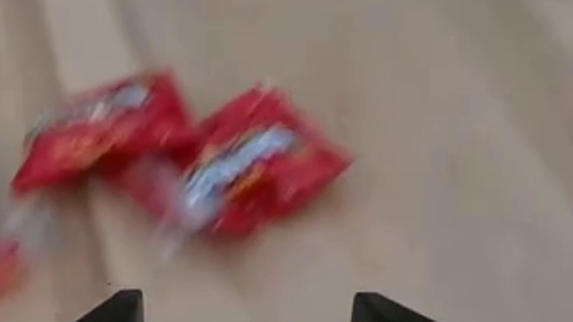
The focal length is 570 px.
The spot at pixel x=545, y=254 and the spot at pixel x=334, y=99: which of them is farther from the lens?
The spot at pixel x=334, y=99.
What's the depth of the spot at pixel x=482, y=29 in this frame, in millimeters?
305 mm.
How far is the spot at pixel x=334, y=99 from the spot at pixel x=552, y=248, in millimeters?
111 mm.
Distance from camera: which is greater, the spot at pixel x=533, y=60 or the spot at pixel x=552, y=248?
The spot at pixel x=533, y=60.
